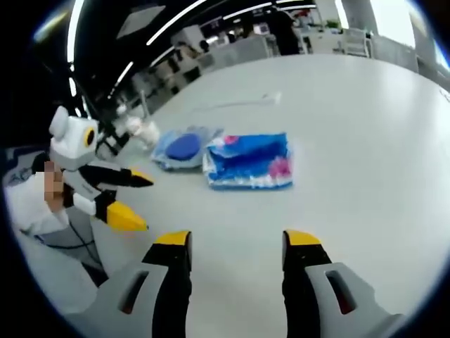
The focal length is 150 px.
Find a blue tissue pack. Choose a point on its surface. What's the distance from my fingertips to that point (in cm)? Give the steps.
Where the fingertips would meet: pixel (245, 225), depth ≈ 12.8 cm
Blue tissue pack: pixel (246, 161), depth ≈ 21.7 cm
Ahead = object depth - fingertip depth = 21.7 - 12.8 = 8.9 cm
Right of the fingertips ≈ 0.8 cm
Down from the fingertips ≈ -6.0 cm
Distance = sqrt(ahead^2 + right^2 + down^2) = sqrt(8.9^2 + 0.8^2 + (-6.0)^2) = 10.8 cm
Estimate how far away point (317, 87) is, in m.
0.313
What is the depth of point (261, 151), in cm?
20.4
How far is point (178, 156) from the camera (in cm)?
30.7
